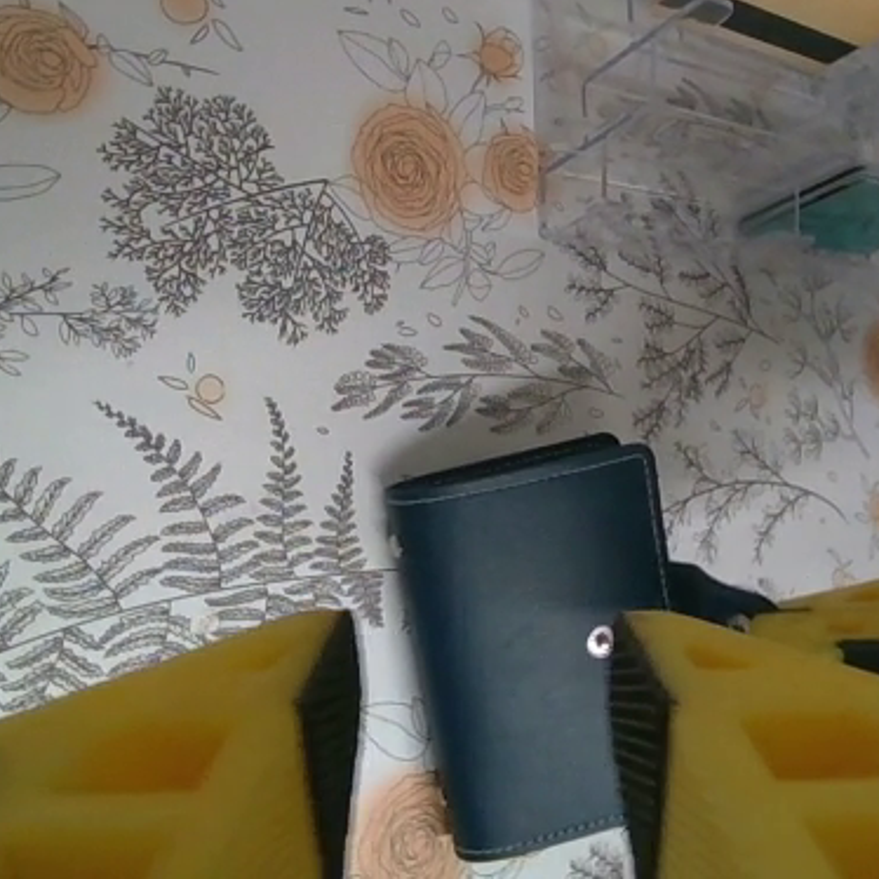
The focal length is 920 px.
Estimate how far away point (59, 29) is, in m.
0.223
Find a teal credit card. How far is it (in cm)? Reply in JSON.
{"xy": [868, 210], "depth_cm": 35.6}
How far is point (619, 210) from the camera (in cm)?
32.7
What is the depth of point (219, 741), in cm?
6.5
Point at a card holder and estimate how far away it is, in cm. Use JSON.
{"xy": [527, 548], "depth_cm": 24.8}
